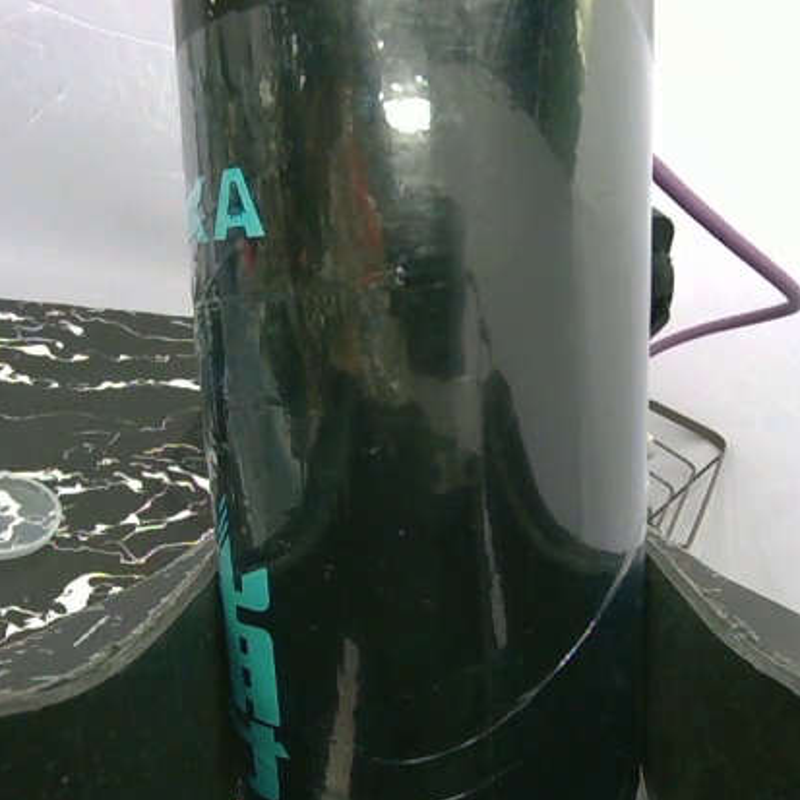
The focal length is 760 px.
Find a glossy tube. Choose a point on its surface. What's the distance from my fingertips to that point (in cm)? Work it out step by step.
Where the fingertips would meet: at (444, 539), depth ≈ 14.9 cm
Glossy tube: at (417, 150), depth ≈ 8.5 cm
Ahead = object depth − fingertip depth = 8.5 − 14.9 = -6.4 cm
Right of the fingertips ≈ -0.2 cm
Down from the fingertips ≈ -5.2 cm
Total distance = √(ahead² + right² + down²) = √((-6.4)² + (-0.2)² + (-5.2)²) = 8.2 cm
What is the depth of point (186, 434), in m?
0.562
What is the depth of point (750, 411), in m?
0.666
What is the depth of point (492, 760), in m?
0.100
